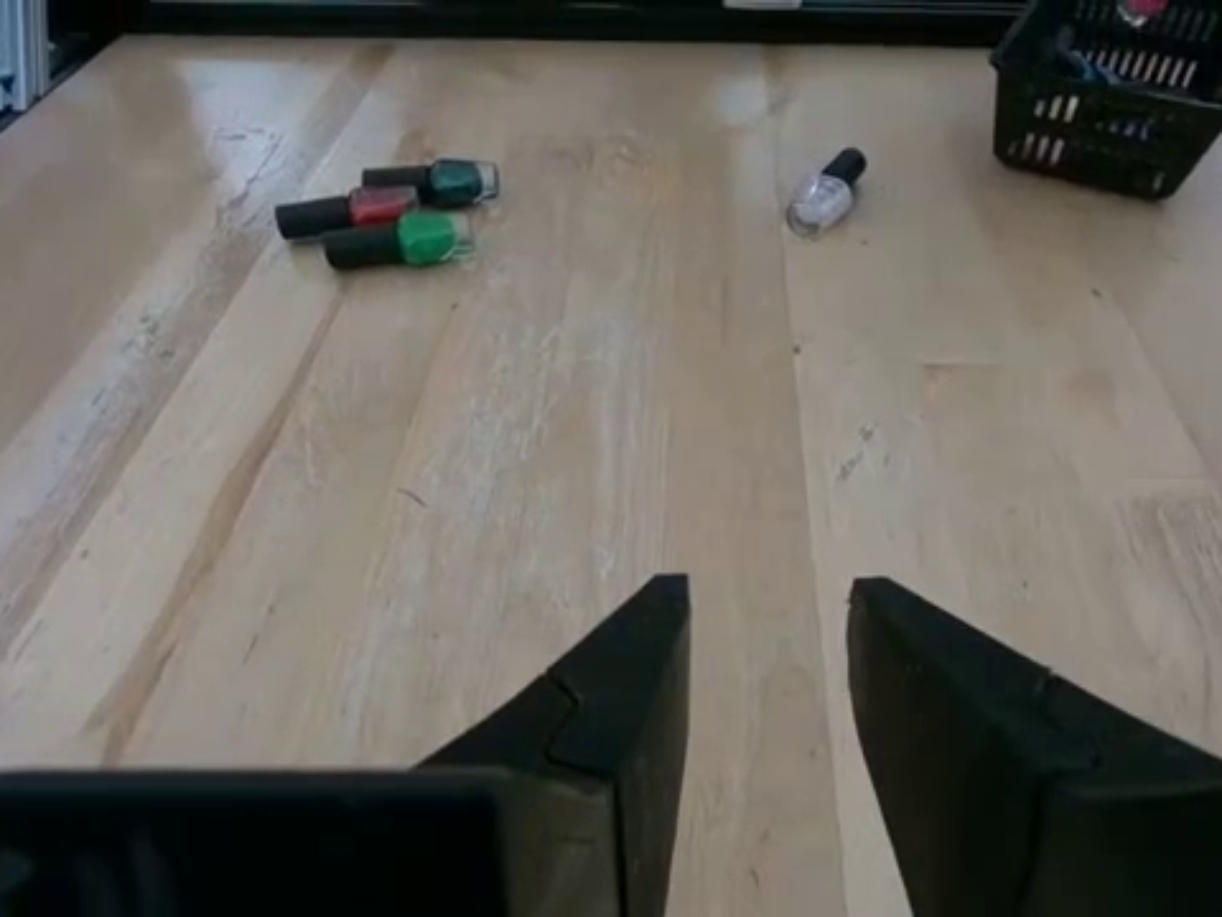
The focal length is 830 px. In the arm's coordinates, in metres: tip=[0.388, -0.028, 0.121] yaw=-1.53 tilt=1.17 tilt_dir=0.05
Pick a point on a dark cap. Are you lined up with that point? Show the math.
Dark cap: at (365, 245)
Spot straight below the gripper: (734, 911)
Gap right in the picture ~ -0.151 m
Gap up in the picture ~ 0.251 m
Picture right, in the arm's axes = (cos(yaw), sin(yaw)) = (cos(-1.53), sin(-1.53)) = (0.041, -0.999)
Picture up, in the arm's axes = (-sin(yaw), cos(yaw)) = (0.999, 0.041)
Move = gap right * picture right + gap up * picture up = -0.151 * (0.041, -0.999) + 0.251 * (0.999, 0.041) = (0.245, 0.161) m
New position = tip + move = (0.388, -0.028) + (0.245, 0.161) = (0.633, 0.133) m
Length of the move = sqrt(0.245**2 + 0.161**2) = 0.293 m
Lined up (within 0.02 m)? 0.293 >= 0.02, so no
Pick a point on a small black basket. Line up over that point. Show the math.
Small black basket: at (1113, 128)
Spot straight below the gripper: (734, 911)
Gap right in the picture ~ 0.182 m
Gap up in the picture ~ 0.311 m
Picture right, in the arm's axes = (cos(yaw), sin(yaw)) = (cos(-1.53), sin(-1.53)) = (0.041, -0.999)
Picture up, in the arm's axes = (-sin(yaw), cos(yaw)) = (0.999, 0.041)
Move = gap right * picture right + gap up * picture up = 0.182 * (0.041, -0.999) + 0.311 * (0.999, 0.041) = (0.318, -0.169) m
New position = tip + move = (0.388, -0.028) + (0.318, -0.169) = (0.706, -0.197) m
Length of the move = sqrt(0.318**2 + (-0.169)**2) = 0.360 m
Lined up before the move (within 0.02 m)? 0.360 >= 0.02, so no
